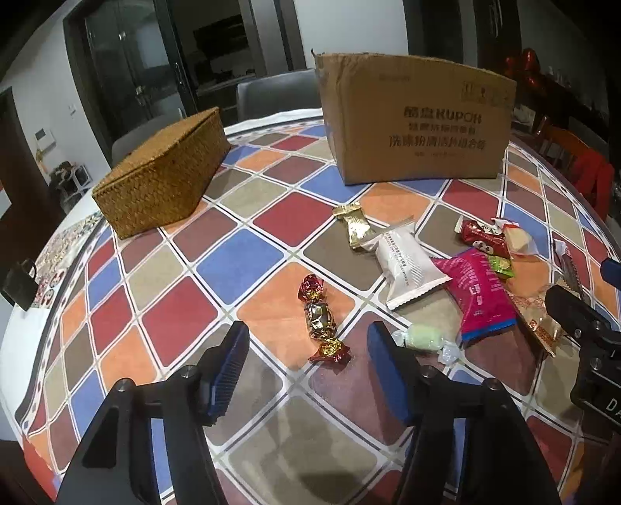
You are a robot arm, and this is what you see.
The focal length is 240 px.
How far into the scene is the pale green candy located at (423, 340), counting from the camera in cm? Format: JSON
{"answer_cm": 13.2}
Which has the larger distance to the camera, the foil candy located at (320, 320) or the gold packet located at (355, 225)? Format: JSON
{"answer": "gold packet"}
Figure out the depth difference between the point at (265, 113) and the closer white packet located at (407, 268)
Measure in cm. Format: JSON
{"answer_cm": 69.2}
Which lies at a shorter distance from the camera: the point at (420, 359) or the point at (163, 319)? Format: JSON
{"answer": "point at (420, 359)"}
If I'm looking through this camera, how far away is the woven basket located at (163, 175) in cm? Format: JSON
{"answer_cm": 23.2}
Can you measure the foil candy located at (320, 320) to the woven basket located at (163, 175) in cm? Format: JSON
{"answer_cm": 24.5}
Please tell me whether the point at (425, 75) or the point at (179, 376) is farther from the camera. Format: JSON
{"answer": "point at (425, 75)"}
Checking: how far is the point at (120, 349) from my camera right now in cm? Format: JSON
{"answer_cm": 16.6}
